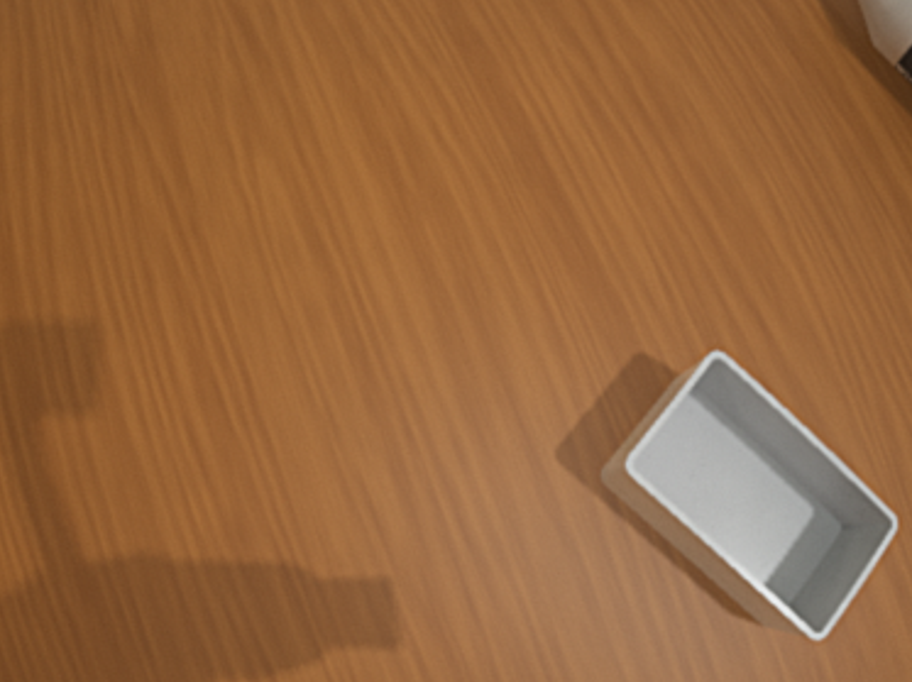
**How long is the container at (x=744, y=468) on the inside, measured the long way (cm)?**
Approx. 9.5 cm

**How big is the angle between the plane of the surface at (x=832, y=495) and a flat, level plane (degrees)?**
Approx. 89 degrees

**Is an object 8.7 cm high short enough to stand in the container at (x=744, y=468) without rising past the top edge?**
No

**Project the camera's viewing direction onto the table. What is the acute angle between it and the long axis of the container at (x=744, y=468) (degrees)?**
Approx. 51 degrees

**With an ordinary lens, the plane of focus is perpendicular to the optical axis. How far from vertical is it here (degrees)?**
Approx. 75 degrees

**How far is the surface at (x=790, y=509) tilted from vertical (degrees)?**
Approx. 90 degrees

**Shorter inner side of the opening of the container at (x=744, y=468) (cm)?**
Approx. 5.1 cm

